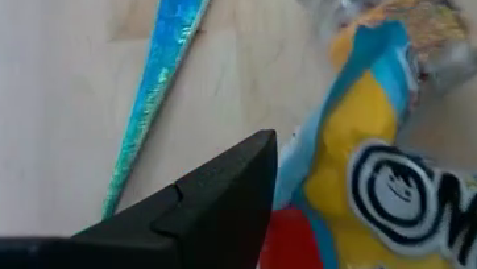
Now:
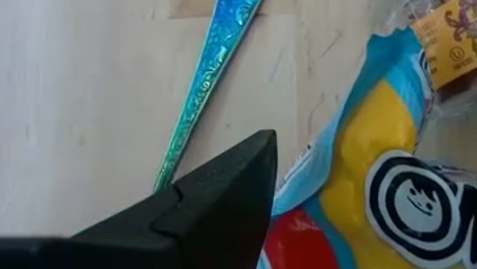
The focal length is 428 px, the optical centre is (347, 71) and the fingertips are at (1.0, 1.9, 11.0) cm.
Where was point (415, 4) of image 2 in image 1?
[344, 12]
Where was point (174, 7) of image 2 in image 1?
[111, 31]
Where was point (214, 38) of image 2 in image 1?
[154, 59]
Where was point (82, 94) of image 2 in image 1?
[18, 126]
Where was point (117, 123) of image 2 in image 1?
[58, 153]
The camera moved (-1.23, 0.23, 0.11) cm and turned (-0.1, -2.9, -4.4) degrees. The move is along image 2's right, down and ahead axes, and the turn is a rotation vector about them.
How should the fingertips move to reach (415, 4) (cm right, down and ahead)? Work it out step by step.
Match in image 1: (344, 12)
Lens distortion: small
Corrected for the turn = (344, 12) rotated by (0.1, 2.9, 4.4) degrees = (370, 12)
Disparity in x = 370 - 415 = -45 px
Pixels from centre = 370 - 347 = 23 px
Depth = (focal length * move right - pixels from centre * move ahead) / disparity = (428 * (-1.23) - 23 * 0.11) / (-45) = (-526.44 - 2.53) / (-45) = -528.97 / (-45) = 11.8 cm
Right of the camera = (x - centre x) * depth / focal length = (415 - 347) * 11.8 / 428 = 1.9 cm
Down from the camera = (y - centre y) * depth / focal length = (4 - 71) * 11.8 / 428 = -1.8 cm
From the fingertips = (right, down, depth) - fingertips = (1.9, -1.8, 11.8) - (1.0, 1.9, 11.0) = (0.9, -3.7, 0.8) cm
Would the fingertips close on that exact spot? no
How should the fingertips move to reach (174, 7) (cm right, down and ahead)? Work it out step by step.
Match in image 1: (111, 31)
Lens distortion: small
Corrected for the turn = (111, 31) rotated by (0.1, 2.9, 4.4) degrees = (142, 15)
Disparity in x = 142 - 174 = -32 px
Pixels from centre = 142 - 347 = -205 px
Depth = (focal length * move right - pixels from centre * move ahead) / disparity = (428 * (-1.23) - (-205) * 0.11) / (-32) = (-526.44 - (-22.55)) / (-32) = -503.89 / (-32) = 15.7 cm
Right of the camera = (x - centre x) * depth / focal length = (174 - 347) * 15.7 / 428 = -6.3 cm
Down from the camera = (y - centre y) * depth / focal length = (7 - 71) * 15.7 / 428 = -2.3 cm
From the fingertips = (right, down, depth) - fingertips = (-6.3, -2.3, 15.7) - (1.0, 1.9, 11.0) = (-7.3, -4.2, 4.7) cm
Would the fingertips close on that exact spot? no
